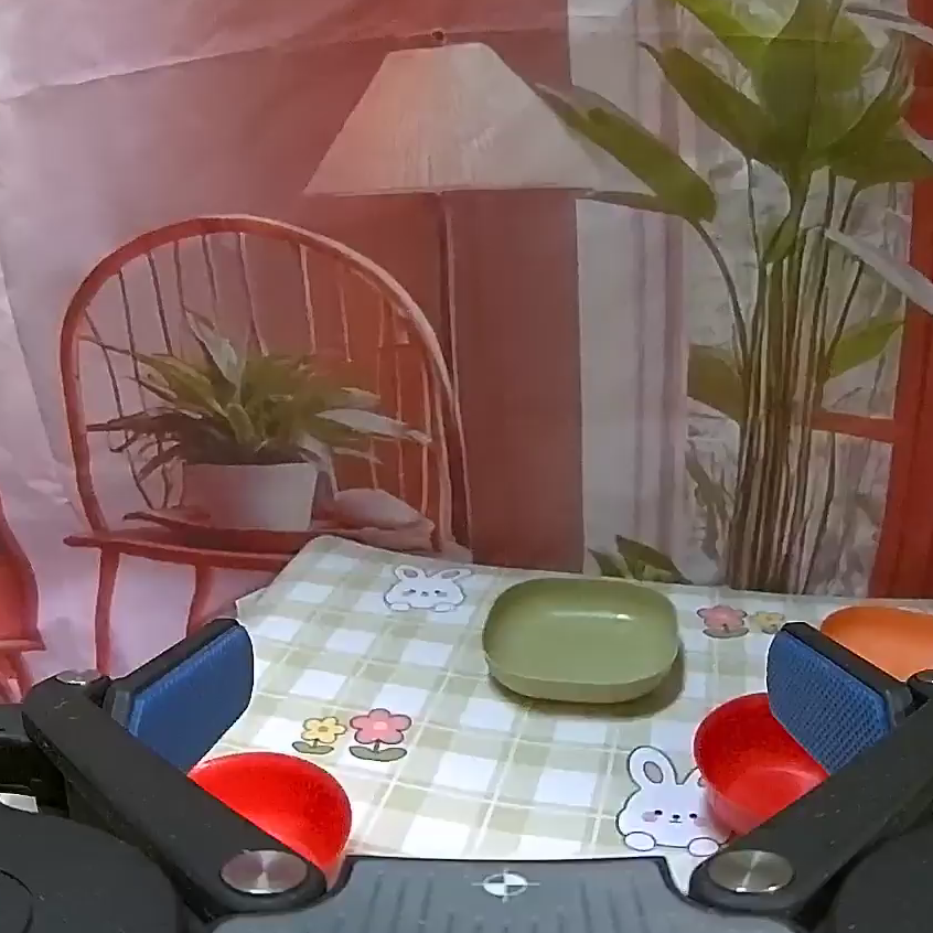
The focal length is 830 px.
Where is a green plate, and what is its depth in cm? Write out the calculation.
Pixel: (580, 640)
Endpoints: (482, 638), (681, 644)
Apparent span = sqrt((681 - 482)^2 + (644 - 638)^2) = 199 px
Real span: about 15.2 cm
Distance from the camera = focal length * real span / apparent span = 830 * 15.2 / 199 = 63.4 cm
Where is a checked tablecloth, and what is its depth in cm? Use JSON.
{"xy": [545, 781], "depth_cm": 49.7}
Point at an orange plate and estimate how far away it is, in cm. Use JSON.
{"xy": [909, 643], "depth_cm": 59.2}
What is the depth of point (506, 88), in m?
0.61
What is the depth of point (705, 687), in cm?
58.4
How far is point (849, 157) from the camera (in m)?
0.59
